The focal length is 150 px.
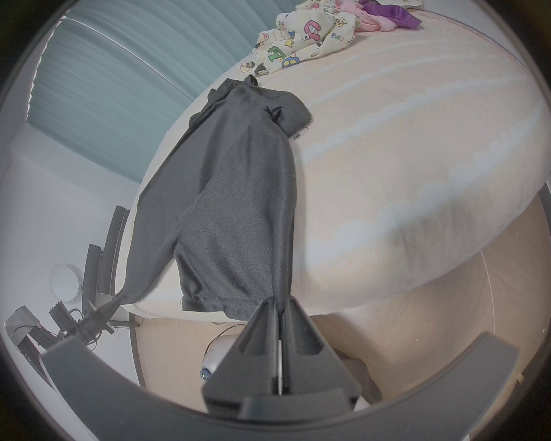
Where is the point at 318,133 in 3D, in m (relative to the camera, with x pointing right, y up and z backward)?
(0.039, 0.079, -0.119)

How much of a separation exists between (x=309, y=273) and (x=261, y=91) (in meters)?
0.27

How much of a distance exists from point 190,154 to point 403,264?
36.1 cm

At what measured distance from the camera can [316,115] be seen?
0.13 meters

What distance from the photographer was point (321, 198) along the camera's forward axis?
0.10 metres

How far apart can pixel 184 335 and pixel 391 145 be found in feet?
4.12

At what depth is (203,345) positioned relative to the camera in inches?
24.83

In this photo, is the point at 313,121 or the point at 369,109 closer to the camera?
the point at 369,109

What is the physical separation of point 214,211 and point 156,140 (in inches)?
84.82

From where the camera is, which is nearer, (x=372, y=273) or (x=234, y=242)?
(x=372, y=273)

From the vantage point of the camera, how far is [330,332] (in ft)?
1.33

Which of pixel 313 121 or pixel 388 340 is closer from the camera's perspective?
pixel 313 121

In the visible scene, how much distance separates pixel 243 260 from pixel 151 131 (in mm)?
2159

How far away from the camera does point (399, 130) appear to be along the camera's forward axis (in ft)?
0.26

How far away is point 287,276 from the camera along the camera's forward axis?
0.314ft

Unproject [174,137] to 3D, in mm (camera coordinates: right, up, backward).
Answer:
(-482, 393, -567)

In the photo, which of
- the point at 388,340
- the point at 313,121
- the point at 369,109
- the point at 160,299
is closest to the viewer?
the point at 369,109

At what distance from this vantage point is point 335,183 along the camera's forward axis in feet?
0.32

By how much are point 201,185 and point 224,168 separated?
3.07 inches

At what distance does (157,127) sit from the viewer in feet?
4.17

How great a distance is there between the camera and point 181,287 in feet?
0.44

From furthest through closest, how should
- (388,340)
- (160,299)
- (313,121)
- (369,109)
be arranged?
(388,340)
(160,299)
(313,121)
(369,109)

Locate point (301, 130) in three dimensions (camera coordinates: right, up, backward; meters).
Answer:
(0.026, 0.088, -0.132)
